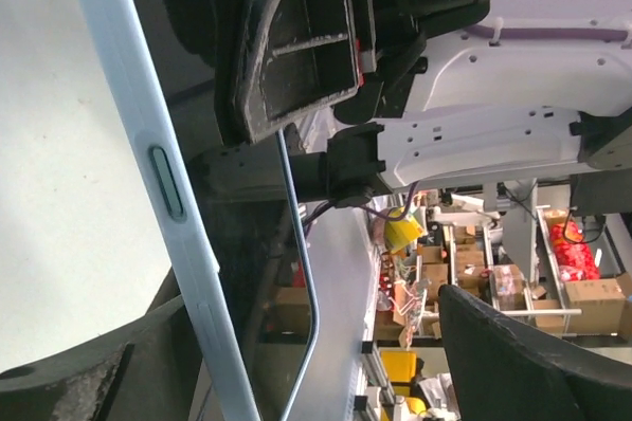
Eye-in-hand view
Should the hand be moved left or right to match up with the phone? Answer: left
